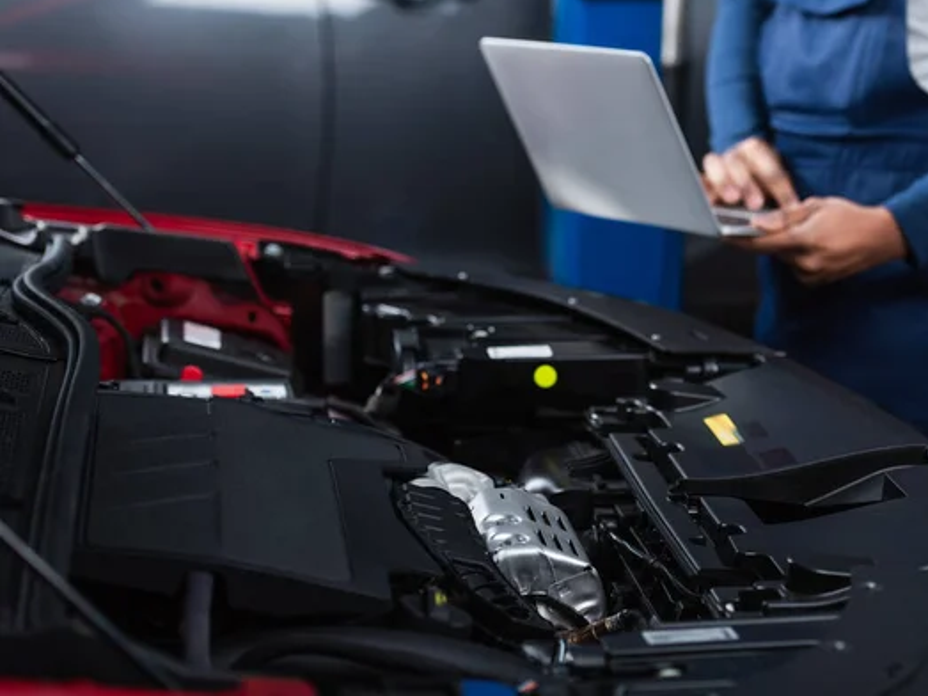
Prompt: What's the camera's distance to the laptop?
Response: Approx. 2.4 meters

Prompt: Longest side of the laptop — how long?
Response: Approx. 0.4 meters

